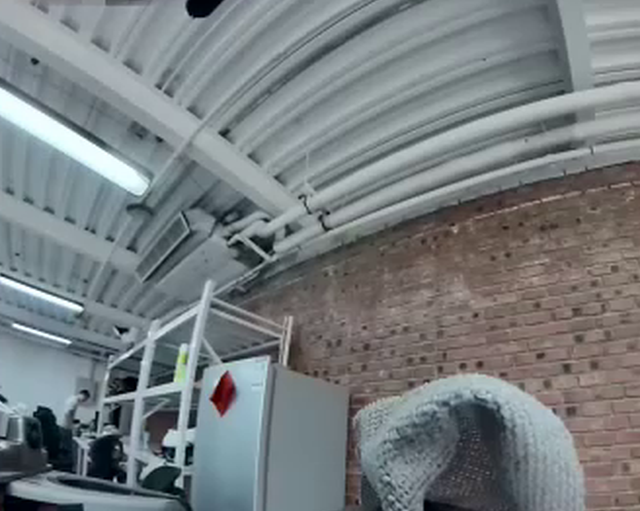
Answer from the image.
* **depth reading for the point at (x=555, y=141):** 45 inches.
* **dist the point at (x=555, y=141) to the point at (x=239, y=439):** 74 inches.
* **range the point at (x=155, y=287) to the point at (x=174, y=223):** 43 inches.
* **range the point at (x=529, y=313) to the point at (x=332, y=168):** 61 inches.
